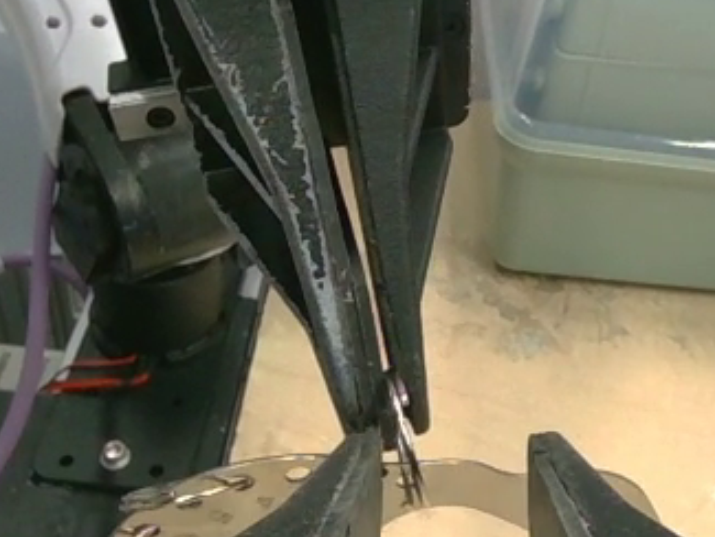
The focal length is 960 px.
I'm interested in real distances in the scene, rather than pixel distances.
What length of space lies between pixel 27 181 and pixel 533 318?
0.311 meters

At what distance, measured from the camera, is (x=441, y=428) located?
48.9 centimetres

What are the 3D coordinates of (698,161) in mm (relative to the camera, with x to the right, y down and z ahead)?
(179, -56, 484)

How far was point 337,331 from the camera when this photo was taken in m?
0.155

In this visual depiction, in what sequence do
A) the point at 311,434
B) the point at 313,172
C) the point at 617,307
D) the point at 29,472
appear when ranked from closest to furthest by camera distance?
the point at 313,172 < the point at 29,472 < the point at 311,434 < the point at 617,307

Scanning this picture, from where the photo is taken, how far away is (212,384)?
0.490 meters

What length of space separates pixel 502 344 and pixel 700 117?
6.44 inches

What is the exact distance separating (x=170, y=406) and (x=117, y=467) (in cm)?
4.0

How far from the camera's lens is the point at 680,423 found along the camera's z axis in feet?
1.641

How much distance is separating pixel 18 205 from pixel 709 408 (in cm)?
41.0

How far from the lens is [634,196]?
20.04 inches

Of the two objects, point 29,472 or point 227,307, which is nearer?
point 29,472

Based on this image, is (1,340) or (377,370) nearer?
(377,370)

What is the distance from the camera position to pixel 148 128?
1.303ft

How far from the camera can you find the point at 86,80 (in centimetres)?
41.2

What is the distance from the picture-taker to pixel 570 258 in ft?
1.814

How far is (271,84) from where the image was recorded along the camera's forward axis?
153mm

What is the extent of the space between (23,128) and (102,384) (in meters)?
0.227

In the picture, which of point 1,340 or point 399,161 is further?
point 1,340

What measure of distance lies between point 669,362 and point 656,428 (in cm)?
5.0

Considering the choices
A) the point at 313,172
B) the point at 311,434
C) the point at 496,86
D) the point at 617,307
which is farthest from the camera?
the point at 617,307

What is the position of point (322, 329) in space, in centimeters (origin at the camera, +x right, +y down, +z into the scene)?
(-0.5, 1.0, 15.6)

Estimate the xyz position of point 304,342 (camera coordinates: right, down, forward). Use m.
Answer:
(-0.027, 0.040, 0.525)
